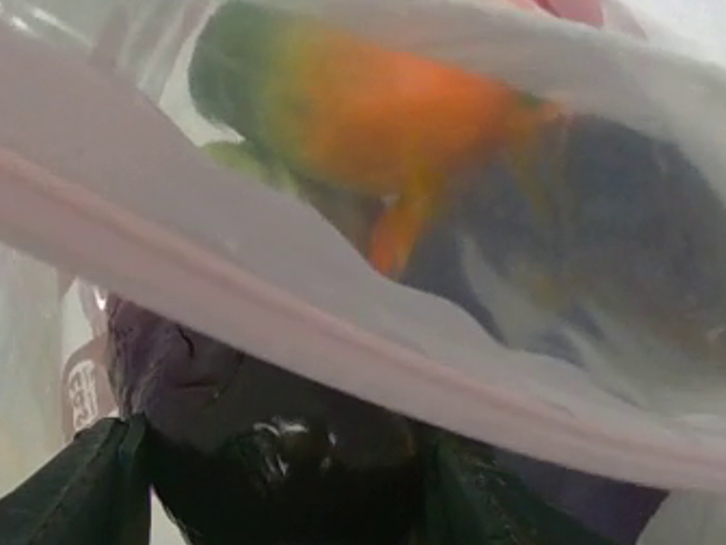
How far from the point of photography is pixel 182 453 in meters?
0.131

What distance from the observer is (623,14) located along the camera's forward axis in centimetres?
34.0

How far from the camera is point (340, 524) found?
129 mm

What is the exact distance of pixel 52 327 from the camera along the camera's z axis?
0.406 m

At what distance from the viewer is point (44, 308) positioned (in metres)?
0.413

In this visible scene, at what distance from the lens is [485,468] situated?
0.390 ft

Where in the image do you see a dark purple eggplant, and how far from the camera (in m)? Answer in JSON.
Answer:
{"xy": [288, 459], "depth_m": 0.129}

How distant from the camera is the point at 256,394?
0.134 m

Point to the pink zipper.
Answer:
[39,135]

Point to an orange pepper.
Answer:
(396, 113)

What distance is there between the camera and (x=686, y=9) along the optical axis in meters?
0.336
